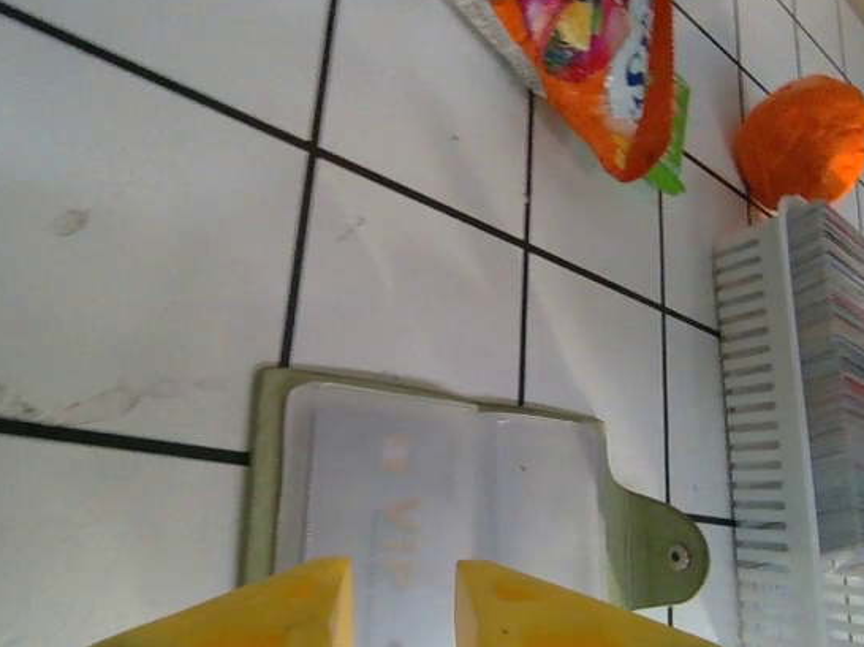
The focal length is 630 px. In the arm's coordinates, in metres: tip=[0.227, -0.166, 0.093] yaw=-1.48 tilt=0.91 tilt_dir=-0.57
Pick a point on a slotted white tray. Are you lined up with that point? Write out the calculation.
Slotted white tray: pixel (818, 630)
Spot straight below the gripper: (196, 550)
Error right in the picture ~ 0.262 m
Error up in the picture ~ -0.044 m
Picture right, in the arm's axes = (cos(yaw), sin(yaw)) = (cos(-1.48), sin(-1.48)) = (0.091, -0.996)
Picture up, in the arm's axes = (-sin(yaw), cos(yaw)) = (0.996, 0.091)
Move = error right * picture right + error up * picture up = 0.262 * (0.091, -0.996) + (-0.044) * (0.996, 0.091) = (-0.020, -0.265) m
Target = tip + move = (0.227, -0.166) + (-0.020, -0.265) = (0.207, -0.431) m
Length of the move = sqrt((-0.020)**2 + (-0.265)**2) = 0.266 m
Lined up (within 0.02 m)? 0.266 >= 0.02, so no
